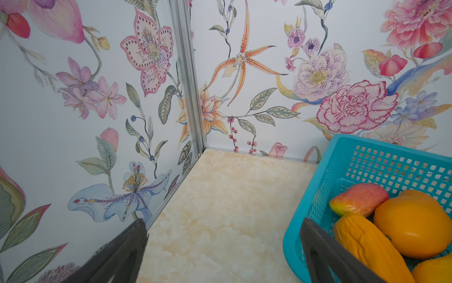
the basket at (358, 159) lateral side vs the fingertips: right
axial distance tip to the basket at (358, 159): 0.25 meters
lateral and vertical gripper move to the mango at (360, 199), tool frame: right: 0.26 meters and down: 0.14 meters
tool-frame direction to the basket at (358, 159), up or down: down
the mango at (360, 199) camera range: 0.30 meters
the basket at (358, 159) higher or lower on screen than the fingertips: higher
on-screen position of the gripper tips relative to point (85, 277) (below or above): above
